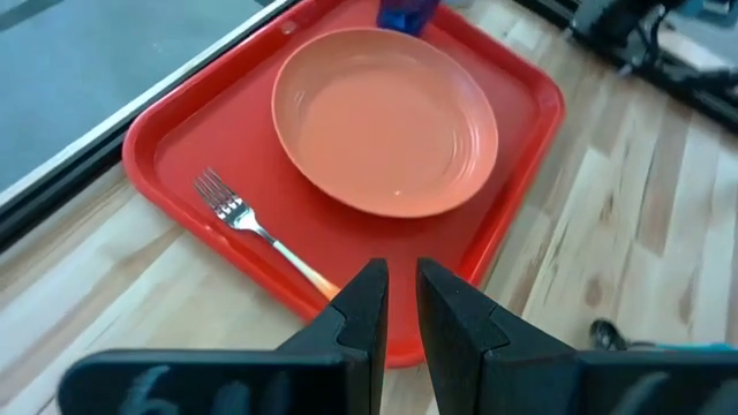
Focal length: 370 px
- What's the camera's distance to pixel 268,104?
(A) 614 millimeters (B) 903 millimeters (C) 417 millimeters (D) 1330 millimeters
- (C)
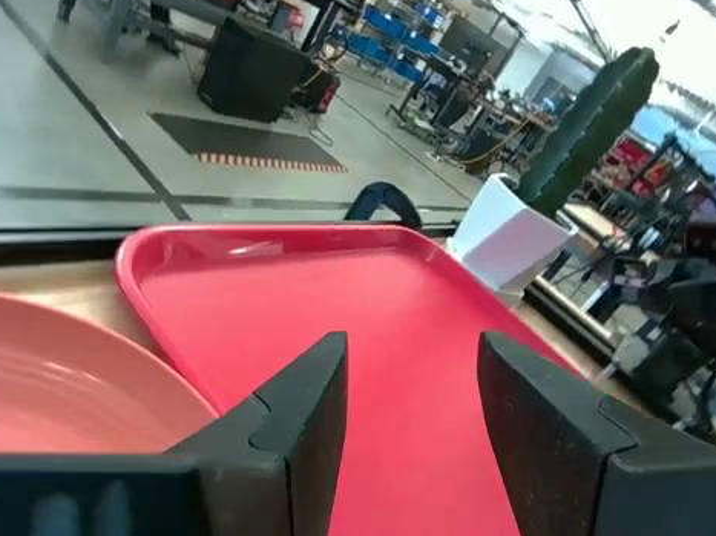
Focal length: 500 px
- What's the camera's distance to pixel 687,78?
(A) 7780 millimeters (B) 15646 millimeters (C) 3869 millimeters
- (C)
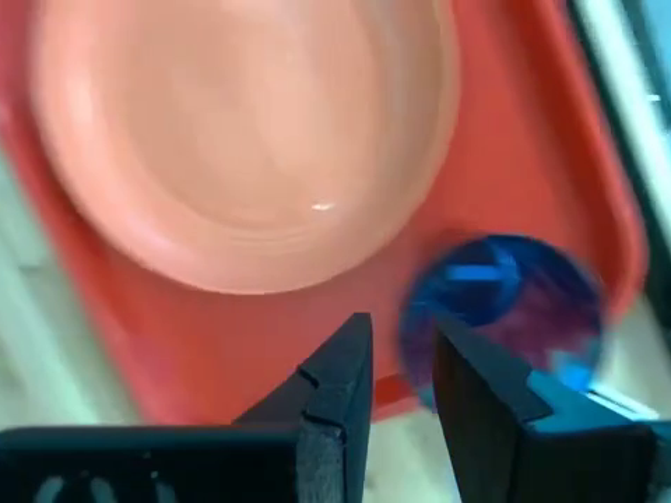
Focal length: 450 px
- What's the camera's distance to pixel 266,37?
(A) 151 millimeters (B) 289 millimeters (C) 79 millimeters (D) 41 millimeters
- (B)
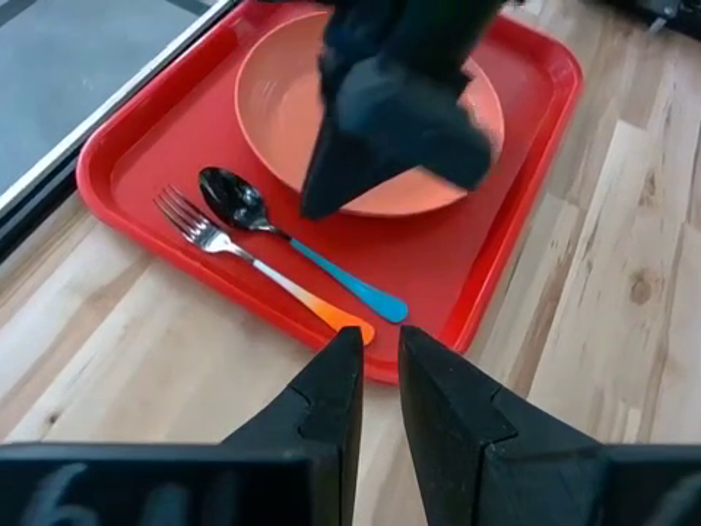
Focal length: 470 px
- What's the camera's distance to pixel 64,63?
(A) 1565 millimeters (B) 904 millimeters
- (A)
